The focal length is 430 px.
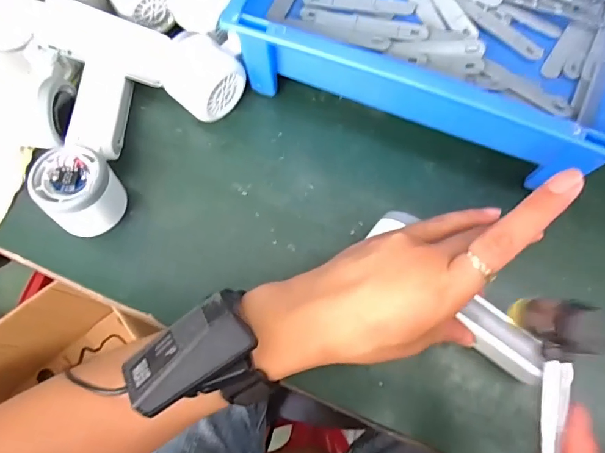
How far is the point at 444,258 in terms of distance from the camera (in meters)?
0.247

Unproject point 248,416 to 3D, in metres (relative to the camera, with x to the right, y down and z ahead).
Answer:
(-0.061, 0.214, 0.474)

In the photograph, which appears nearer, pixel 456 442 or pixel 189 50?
pixel 456 442

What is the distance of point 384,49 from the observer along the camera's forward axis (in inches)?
14.06

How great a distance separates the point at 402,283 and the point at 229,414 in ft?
1.006

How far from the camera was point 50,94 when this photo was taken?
1.127ft

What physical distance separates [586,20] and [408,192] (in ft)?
0.661

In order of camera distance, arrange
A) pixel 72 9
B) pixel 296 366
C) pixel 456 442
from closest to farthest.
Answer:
1. pixel 296 366
2. pixel 456 442
3. pixel 72 9

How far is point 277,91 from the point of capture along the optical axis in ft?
1.327

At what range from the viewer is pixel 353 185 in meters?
0.380

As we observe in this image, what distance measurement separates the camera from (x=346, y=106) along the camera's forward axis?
0.406 metres

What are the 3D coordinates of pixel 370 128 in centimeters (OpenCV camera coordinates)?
(6.0, -8.8, 39.7)

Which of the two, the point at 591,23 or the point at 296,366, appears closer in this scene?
the point at 296,366

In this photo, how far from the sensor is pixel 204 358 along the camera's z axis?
0.675 ft

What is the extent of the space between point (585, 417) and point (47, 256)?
0.399m

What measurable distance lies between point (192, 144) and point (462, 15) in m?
0.256

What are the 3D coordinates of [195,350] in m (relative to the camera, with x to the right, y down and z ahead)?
(-0.052, 0.060, 0.204)

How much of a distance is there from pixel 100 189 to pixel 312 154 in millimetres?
178

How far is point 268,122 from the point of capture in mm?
402

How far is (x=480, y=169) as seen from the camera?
375 millimetres

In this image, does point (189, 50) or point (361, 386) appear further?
point (189, 50)

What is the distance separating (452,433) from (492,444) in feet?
0.093

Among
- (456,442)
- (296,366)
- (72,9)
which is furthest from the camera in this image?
(72,9)
